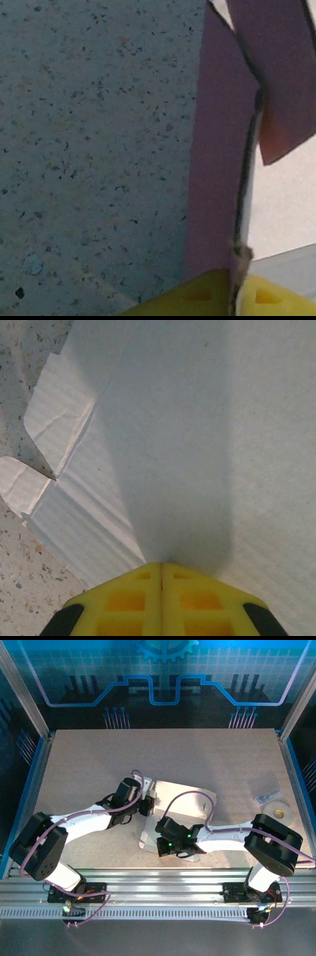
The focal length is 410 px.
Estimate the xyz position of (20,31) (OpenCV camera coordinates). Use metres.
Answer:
(-0.065, -0.061, 0.208)

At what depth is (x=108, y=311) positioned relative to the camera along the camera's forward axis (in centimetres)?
16.7

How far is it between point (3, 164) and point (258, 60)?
14.1 cm

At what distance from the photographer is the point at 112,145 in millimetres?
192

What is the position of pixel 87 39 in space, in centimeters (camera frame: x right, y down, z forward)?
(-3.4, -5.9, 21.0)

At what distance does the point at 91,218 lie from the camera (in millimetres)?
180

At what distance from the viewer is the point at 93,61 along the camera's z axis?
20.6 centimetres

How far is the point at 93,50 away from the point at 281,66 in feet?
0.515

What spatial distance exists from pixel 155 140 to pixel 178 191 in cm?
2.7

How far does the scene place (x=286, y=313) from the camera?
0.229 feet

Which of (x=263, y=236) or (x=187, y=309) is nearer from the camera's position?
(x=187, y=309)

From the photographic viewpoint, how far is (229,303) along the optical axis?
0.236 ft

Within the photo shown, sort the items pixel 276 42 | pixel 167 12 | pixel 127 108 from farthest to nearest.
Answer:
pixel 167 12 → pixel 127 108 → pixel 276 42

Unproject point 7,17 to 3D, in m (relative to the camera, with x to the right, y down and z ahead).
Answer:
(-0.072, -0.069, 0.210)

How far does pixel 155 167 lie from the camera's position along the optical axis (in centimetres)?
19.0

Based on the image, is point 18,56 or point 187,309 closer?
point 187,309

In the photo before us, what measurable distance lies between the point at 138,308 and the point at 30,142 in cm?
12.9

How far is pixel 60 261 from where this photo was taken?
0.173 metres

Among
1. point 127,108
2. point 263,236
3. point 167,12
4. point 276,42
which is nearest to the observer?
point 276,42

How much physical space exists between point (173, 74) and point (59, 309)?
0.119m

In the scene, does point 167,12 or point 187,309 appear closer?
point 187,309

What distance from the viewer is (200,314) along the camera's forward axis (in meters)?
0.072

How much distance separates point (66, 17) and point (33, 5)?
0.017m
